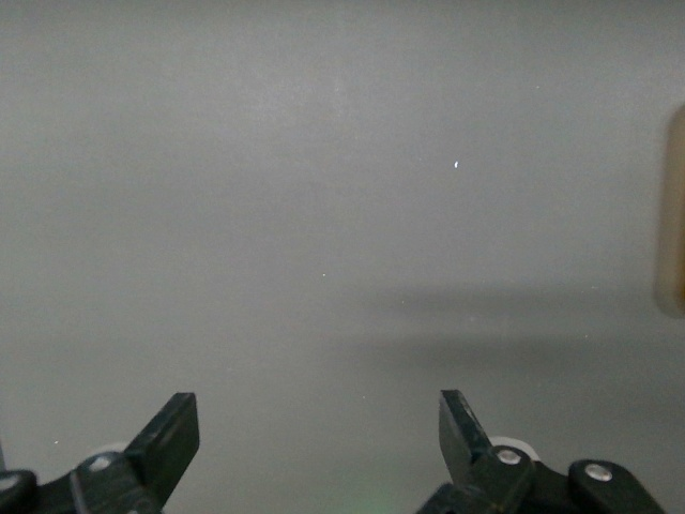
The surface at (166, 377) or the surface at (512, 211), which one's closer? surface at (512, 211)
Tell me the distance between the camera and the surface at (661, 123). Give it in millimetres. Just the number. 475
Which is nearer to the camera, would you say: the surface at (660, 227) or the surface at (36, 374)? surface at (660, 227)
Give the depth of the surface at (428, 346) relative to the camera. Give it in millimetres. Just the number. 553
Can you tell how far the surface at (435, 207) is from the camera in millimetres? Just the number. 518
